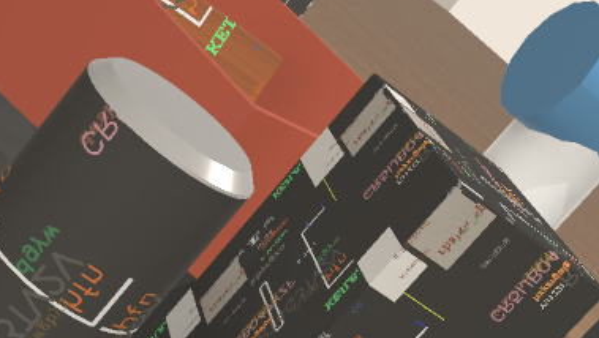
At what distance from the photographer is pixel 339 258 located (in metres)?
0.42

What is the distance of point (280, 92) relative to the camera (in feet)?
2.64

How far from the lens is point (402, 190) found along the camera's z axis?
1.365 feet

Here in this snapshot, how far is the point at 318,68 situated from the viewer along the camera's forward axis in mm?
794

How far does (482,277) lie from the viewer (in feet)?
1.34

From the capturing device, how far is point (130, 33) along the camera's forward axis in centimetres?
53.3

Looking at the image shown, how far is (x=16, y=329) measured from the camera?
0.33 metres

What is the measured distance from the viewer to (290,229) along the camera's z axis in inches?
18.03
